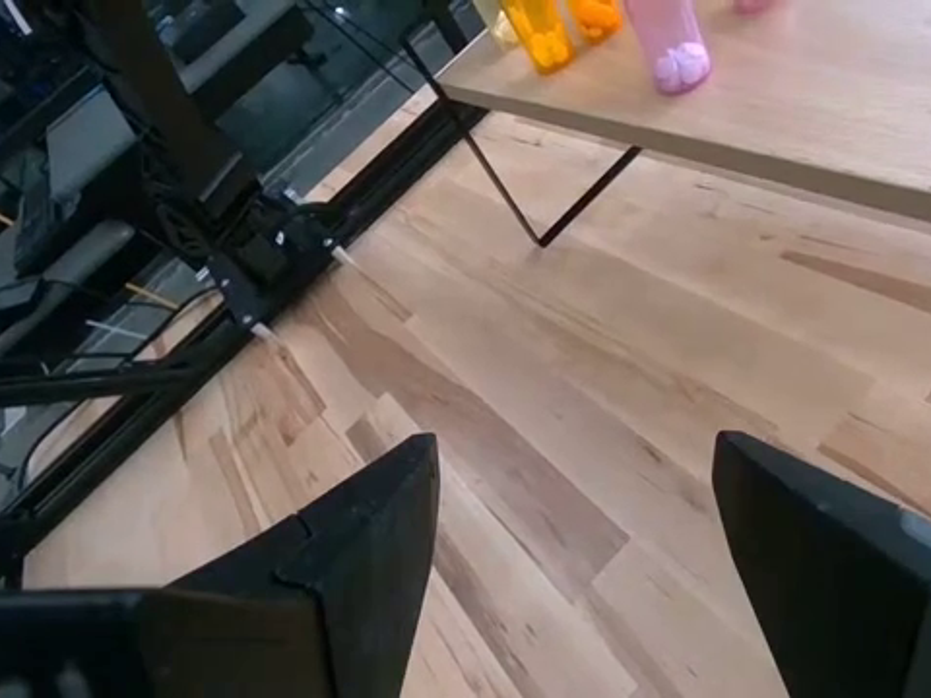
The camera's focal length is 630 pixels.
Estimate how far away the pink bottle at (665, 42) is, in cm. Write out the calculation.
Physical size ~ 2.2 cm
Edge pixels: (643, 49), (699, 33)
Size in the image = sqrt((699 - 643)**2 + (49 - 33)**2) = 58 px
Distance = focal length * physical size / size in the image = 630 * 2.2 / 58 = 23.9 cm
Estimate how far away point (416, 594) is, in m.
0.089
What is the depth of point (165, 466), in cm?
56.0
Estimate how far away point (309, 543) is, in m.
0.066
